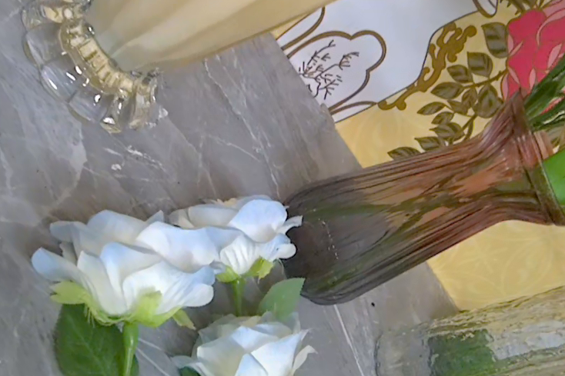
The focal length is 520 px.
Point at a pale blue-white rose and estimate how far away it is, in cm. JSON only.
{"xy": [259, 222], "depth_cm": 32.6}
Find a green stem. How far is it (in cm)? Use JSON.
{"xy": [130, 327], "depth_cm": 27.6}
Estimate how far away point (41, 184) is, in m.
0.28
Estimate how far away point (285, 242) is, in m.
0.35
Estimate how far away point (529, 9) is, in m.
0.53
